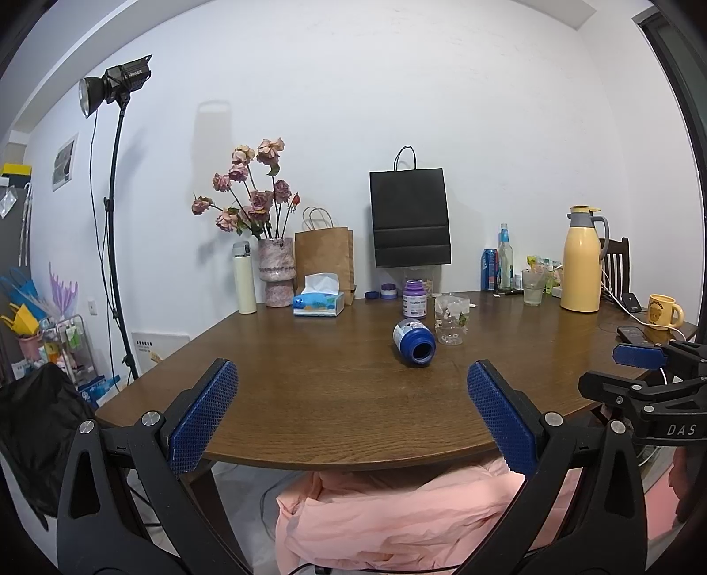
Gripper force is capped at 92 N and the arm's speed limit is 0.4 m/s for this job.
Give the depth of the purple jar located at (415,299) relative to the camera. Give it in centimetres. Round it. Reply in plain English.

Along the camera's viewing axis, the purple jar located at (415,299) is 69 centimetres out.

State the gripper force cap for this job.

92 N

If I'm looking through this camera, how far away is the point at (270,464), in centimetres? Round it. Reply in plain English.

The point at (270,464) lies at roughly 23 centimetres from the camera.

Distance of the brown wooden table located at (309,389) from the lens, in centimetres? Round it. Reply in plain English.

From the look of it, the brown wooden table located at (309,389) is 38 centimetres from the camera.

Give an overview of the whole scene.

A brown table stands in a white-walled room, with a vase of pink flowers, paper bags, a tissue box, bottles, glasses and a yellow jug on it. A blue container lies on its side near the middle. A studio-style light on a stand is at the left, and black gripper arms with blue pads reach in from the bottom.

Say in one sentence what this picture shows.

The picture shows a robot gripper's wide-angle view of a table holding assorted household items against a white wall.

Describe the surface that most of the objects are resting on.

They are on a dark brown wooden table with a curved front edge.

How much distance separates the camera from the point located at (415,343), in centimetres? Round it. Reply in plain English.

The camera depth at the point located at (415,343) is 42 centimetres.

